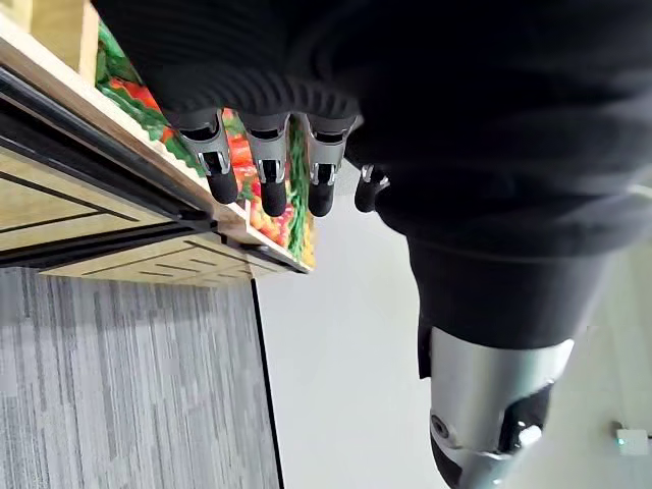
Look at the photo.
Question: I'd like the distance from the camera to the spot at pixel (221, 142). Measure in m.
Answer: 0.130 meters

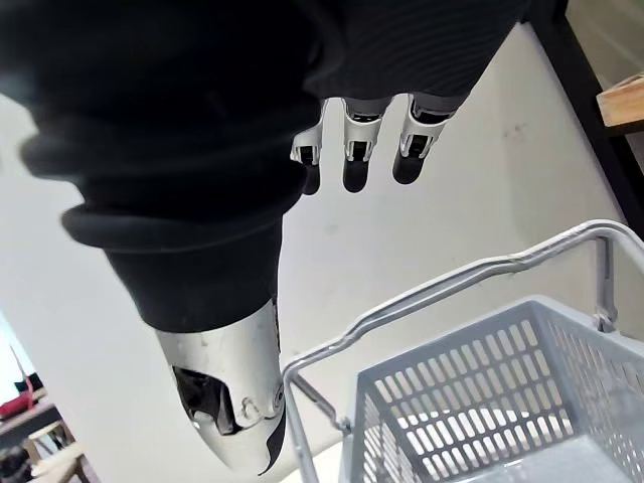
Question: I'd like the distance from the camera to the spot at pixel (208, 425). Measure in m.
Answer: 0.138 meters

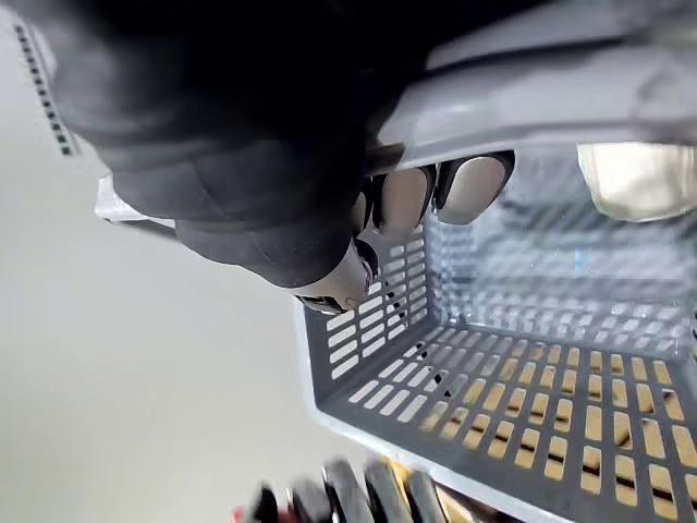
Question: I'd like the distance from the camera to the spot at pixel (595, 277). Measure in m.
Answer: 0.277 meters

